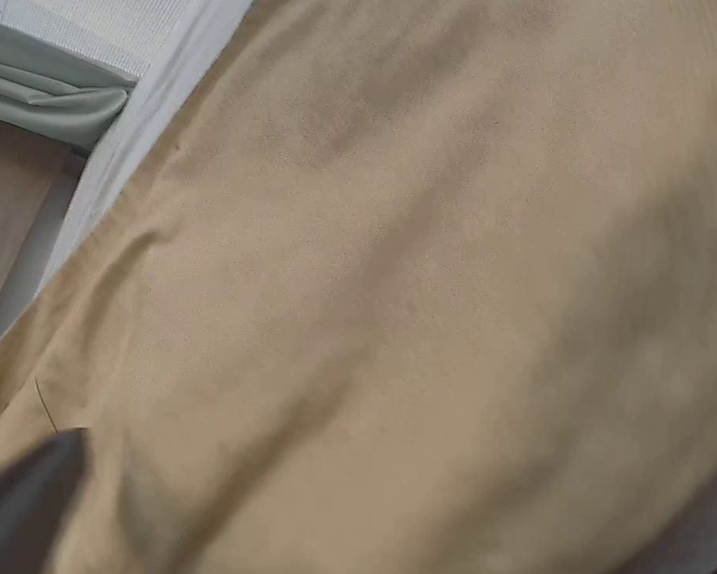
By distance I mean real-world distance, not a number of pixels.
Q: Calculate the distance from pixel [70, 85] to pixel [115, 40].
A: 7.9 inches
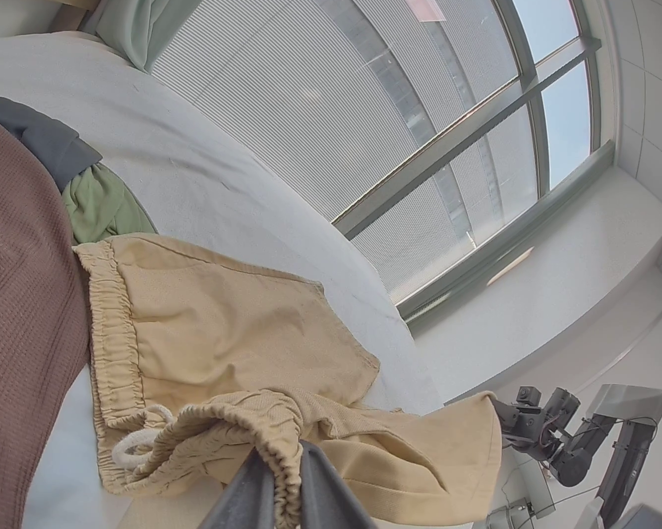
Q: Calculate the distance from pixel [352, 143] to pixel [125, 327].
A: 56.1 inches
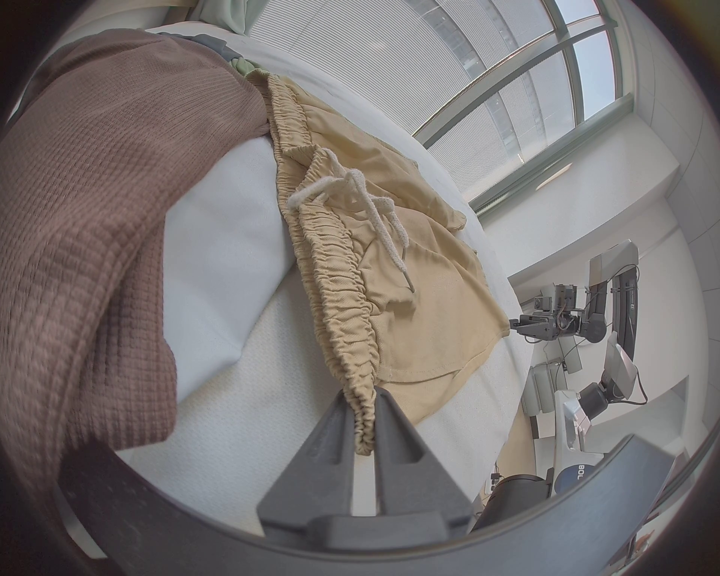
Q: Calculate the distance from pixel [524, 223] to pixel [389, 136].
A: 74.4 inches
